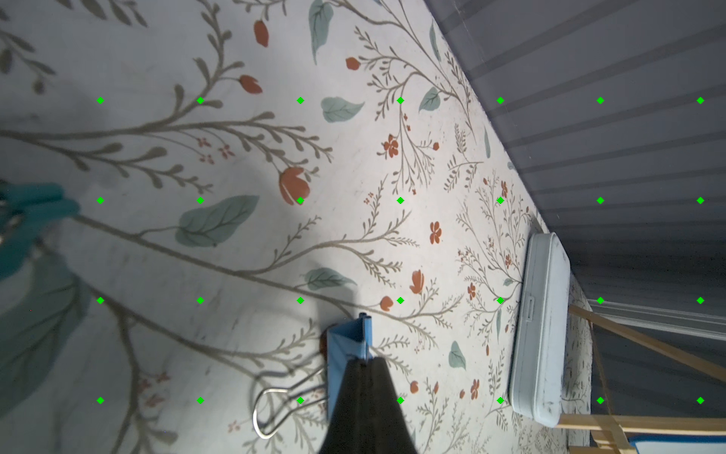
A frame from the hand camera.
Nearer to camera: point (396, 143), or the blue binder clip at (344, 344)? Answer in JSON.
{"estimate": "blue binder clip at (344, 344)"}

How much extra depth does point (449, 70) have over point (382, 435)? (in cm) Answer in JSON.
{"estimate_cm": 15.3}

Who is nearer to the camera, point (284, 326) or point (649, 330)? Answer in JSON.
{"estimate": "point (284, 326)"}

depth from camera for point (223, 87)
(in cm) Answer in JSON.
{"estimate_cm": 10.0}

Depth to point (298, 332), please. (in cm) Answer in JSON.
{"estimate_cm": 11.7}

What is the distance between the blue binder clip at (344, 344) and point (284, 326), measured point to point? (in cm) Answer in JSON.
{"estimate_cm": 2.8}

